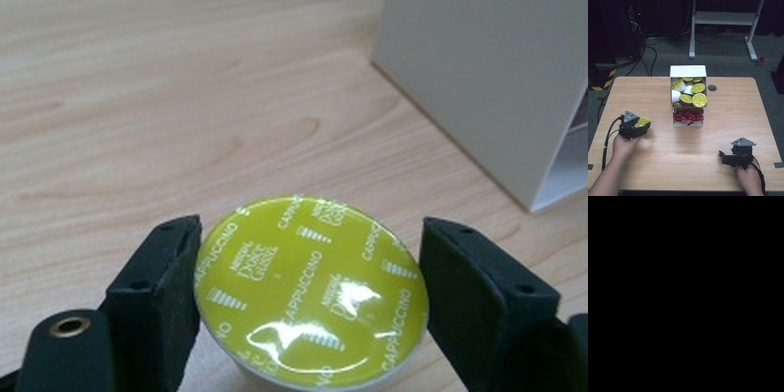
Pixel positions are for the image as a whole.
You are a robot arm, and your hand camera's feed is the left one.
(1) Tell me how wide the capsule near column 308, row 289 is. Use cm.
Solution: Around 4.8 cm, I'd say.
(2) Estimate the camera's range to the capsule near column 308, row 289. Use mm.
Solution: It's 87 mm away.
